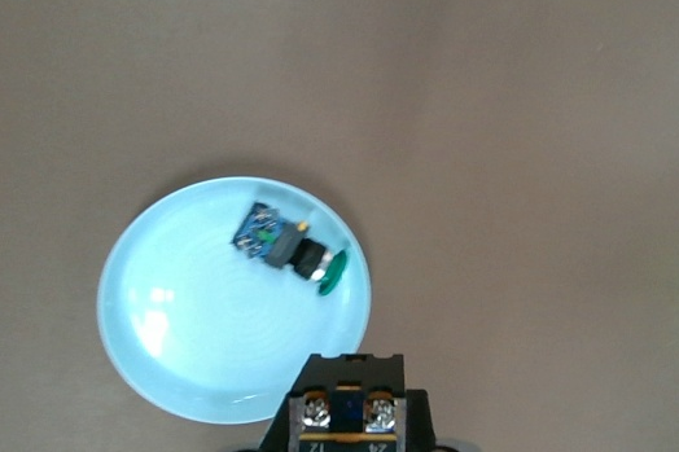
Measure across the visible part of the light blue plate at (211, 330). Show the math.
True size ≈ 18.4 cm
Edge pixels: (125, 378), (335, 214)
Apparent size = √((335 − 125)² + (378 − 214)²) = 266 px
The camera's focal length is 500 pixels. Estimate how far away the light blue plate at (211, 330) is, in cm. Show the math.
Distance from the camera = focal length × true size / apparent size = 500 × 18.4 / 266 = 34.6 cm
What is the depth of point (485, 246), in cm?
42.1
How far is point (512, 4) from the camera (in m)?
0.385
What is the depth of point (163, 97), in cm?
33.1
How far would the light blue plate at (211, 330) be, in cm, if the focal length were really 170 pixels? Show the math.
Distance from the camera = focal length × true size / apparent size = 170 × 18.4 / 266 = 11.8 cm
